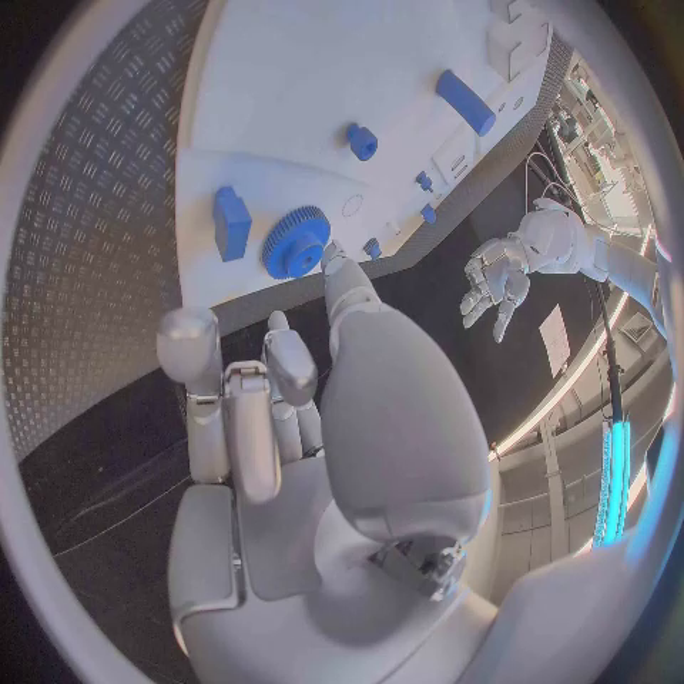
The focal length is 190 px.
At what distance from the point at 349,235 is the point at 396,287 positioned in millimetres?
824

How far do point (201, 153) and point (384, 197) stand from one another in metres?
0.175

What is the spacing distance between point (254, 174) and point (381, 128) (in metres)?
0.087

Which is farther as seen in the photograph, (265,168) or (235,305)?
(235,305)

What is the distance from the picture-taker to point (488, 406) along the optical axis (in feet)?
2.911

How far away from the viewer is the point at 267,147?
0.065 meters

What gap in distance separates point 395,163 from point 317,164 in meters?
0.091

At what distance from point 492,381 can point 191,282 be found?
1.252m

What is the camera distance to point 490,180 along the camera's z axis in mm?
344

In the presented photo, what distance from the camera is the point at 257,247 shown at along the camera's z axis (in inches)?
5.05

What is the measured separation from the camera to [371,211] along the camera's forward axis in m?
0.190

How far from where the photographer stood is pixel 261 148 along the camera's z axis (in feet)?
0.211

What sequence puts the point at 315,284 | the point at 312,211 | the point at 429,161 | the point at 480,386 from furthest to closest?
the point at 480,386, the point at 315,284, the point at 429,161, the point at 312,211

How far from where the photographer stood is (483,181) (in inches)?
12.80

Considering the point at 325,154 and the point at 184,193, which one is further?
the point at 325,154

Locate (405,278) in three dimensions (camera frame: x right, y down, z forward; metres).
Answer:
(0.357, -0.259, 0.946)

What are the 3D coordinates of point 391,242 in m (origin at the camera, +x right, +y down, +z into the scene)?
(0.096, -0.139, 0.317)

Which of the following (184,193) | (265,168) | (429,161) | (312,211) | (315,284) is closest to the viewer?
(184,193)

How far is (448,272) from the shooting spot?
875 millimetres

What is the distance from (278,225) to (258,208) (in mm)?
22

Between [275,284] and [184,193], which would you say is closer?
[184,193]

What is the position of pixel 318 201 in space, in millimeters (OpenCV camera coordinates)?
(-14, -84, 131)

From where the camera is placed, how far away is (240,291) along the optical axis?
0.158m
